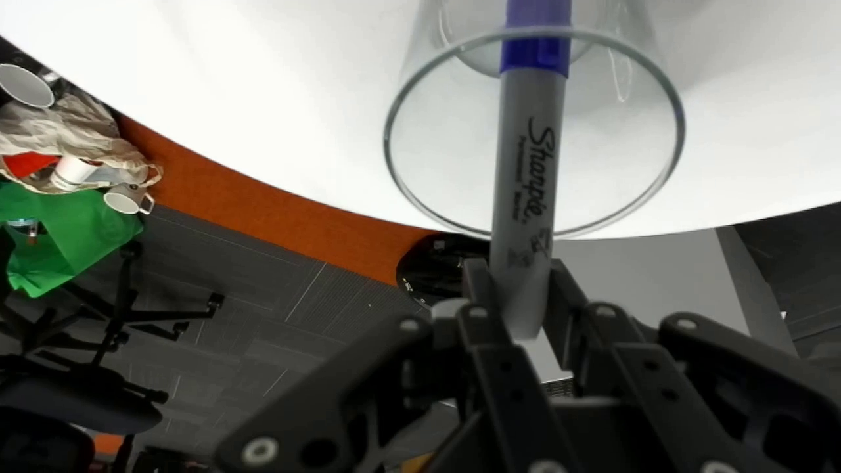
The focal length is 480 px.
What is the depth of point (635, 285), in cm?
101.5
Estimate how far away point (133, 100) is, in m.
0.247
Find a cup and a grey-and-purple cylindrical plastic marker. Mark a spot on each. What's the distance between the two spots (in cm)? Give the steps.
Cup: pixel (127, 198), depth ≈ 150.2 cm
Grey-and-purple cylindrical plastic marker: pixel (535, 58), depth ≈ 14.2 cm
Difference in the image plane ≈ 95.9 cm
Depth difference = 150.2 − 14.2 = 136.0 cm
Total distance = √(difference in the image plane² + depth difference²) = √(95.9² + 136.0²) = 166.4 cm
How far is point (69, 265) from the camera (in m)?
1.487
